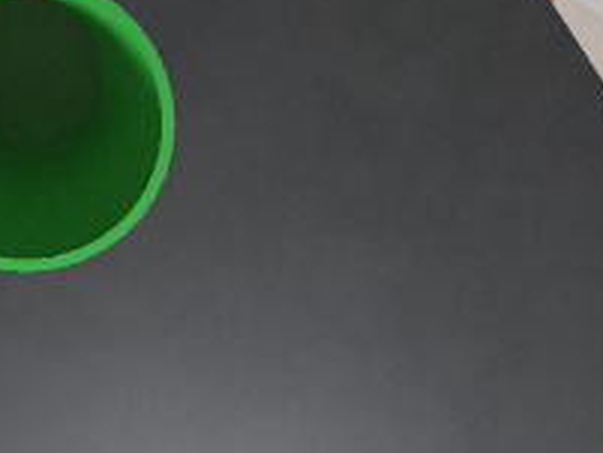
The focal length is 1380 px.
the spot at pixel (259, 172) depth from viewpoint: 17.6 inches.
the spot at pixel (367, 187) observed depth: 17.9 inches.
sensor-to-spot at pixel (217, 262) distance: 17.8 inches.
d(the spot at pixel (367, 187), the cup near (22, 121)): 4.5 inches.
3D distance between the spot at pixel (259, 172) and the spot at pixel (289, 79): 1.2 inches.
